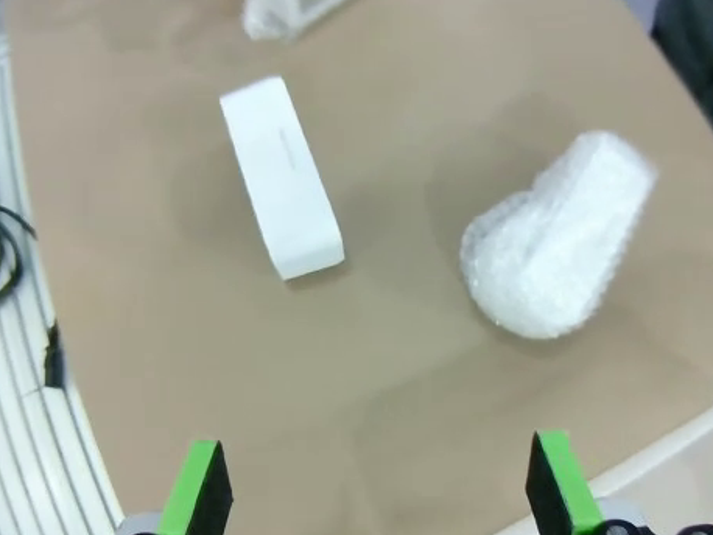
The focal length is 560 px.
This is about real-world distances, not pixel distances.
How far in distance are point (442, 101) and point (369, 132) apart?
0.068 meters

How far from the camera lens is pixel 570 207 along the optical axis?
341mm

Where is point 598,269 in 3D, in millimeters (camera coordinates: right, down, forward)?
(152, 1, 336)

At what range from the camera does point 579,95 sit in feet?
1.509

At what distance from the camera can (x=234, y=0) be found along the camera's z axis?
19.51 inches

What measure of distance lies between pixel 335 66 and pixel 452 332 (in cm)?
24.5

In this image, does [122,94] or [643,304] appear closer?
[643,304]

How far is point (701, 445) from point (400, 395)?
24.3 centimetres

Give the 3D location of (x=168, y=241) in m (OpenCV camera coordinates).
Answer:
(-0.147, -0.021, 0.430)

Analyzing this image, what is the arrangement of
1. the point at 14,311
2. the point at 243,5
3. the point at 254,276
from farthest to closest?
1. the point at 14,311
2. the point at 243,5
3. the point at 254,276

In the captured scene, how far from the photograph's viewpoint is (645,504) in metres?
0.363

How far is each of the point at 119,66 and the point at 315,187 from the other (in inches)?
10.48

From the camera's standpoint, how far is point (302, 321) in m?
0.411

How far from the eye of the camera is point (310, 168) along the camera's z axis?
366 mm

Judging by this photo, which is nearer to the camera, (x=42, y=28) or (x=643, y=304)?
(x=643, y=304)

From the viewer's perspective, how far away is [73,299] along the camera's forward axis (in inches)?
16.50

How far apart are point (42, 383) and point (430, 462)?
1.360ft

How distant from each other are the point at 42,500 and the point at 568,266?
0.546 meters

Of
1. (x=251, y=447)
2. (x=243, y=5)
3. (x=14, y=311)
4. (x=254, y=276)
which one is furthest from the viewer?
(x=14, y=311)

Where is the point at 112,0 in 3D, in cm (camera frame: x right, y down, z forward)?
(-25.0, -27.5, 50.4)

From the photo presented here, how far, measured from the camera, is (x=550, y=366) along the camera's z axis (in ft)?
1.304

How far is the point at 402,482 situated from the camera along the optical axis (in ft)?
1.238

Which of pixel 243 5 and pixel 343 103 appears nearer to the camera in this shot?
pixel 343 103
